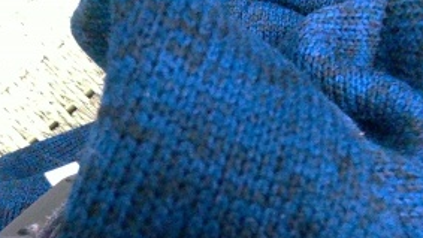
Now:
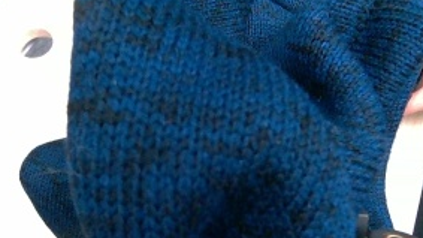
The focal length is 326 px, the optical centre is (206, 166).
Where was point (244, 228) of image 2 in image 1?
moved
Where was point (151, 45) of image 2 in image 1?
moved
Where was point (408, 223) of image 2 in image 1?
out of view
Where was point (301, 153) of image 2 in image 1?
moved
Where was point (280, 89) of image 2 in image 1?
moved
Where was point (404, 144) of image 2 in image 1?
out of view
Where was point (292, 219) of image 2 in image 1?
moved
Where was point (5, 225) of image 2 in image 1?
out of view
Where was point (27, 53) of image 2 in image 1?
out of view
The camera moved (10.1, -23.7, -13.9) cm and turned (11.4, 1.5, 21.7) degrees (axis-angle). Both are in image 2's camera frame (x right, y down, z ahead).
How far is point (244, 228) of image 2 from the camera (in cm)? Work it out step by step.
Same point in image 1: it moved, so can't triangulate
Estimated depth ≈ 6.1 cm
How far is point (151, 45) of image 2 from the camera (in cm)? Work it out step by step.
Same point in image 1: it moved, so can't triangulate
Estimated depth ≈ 5.6 cm
